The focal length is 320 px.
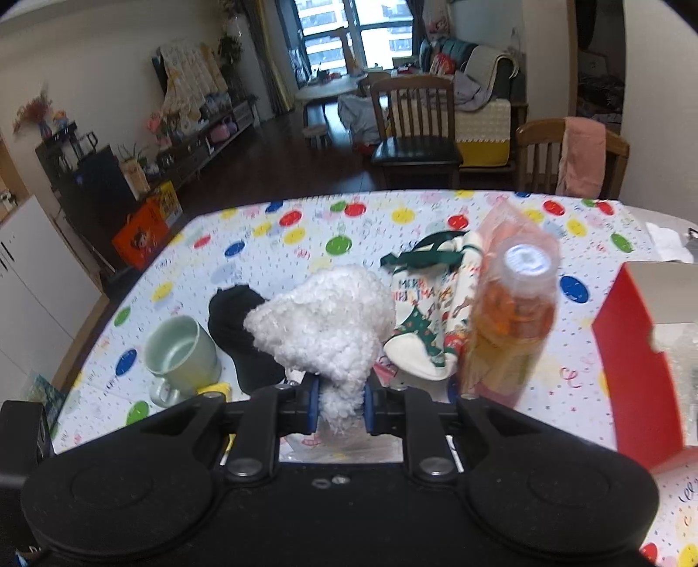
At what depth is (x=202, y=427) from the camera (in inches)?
2.67

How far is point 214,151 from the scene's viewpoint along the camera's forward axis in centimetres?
309.9

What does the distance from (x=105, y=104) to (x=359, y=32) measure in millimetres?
3426

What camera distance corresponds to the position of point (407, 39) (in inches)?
134.26

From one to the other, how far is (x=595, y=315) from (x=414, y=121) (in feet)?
5.306

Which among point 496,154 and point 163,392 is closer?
point 163,392

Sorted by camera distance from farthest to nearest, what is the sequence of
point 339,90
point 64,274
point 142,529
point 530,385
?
point 339,90
point 64,274
point 530,385
point 142,529

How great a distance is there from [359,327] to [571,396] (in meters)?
0.299

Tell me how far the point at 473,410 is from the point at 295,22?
5.219 meters

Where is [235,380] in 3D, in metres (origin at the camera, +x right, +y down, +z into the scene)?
(-0.134, 0.103, 0.381)

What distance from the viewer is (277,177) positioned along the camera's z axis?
259.1cm

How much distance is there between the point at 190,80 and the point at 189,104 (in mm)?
338

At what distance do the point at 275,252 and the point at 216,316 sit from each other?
0.624 ft

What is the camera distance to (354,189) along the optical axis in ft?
7.067

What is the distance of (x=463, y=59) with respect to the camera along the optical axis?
206.1 centimetres

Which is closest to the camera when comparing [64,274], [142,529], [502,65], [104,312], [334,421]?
[142,529]

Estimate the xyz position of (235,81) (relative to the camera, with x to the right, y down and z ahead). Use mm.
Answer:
(-1450, -2907, 3505)

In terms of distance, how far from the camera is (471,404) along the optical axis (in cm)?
8.3

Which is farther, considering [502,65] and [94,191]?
[94,191]

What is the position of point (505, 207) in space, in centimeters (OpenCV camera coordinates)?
(19.1, -10.6, 34.0)

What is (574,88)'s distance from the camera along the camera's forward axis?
1.294 m

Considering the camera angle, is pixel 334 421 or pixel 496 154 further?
pixel 496 154

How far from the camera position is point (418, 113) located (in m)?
1.554
